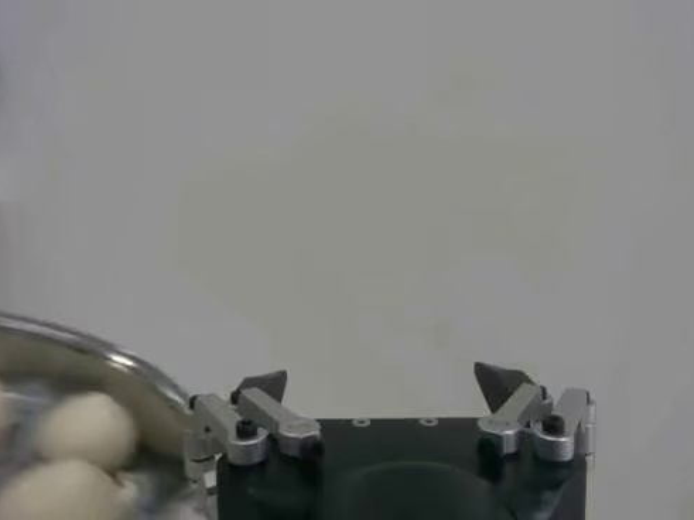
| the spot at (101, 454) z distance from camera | 40.6 centimetres |
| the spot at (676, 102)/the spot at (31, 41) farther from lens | the spot at (31, 41) |
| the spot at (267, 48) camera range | 71.1 centimetres |
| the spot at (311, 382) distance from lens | 57.8 centimetres |
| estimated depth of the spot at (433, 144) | 58.0 centimetres |
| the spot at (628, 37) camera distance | 51.1 centimetres |
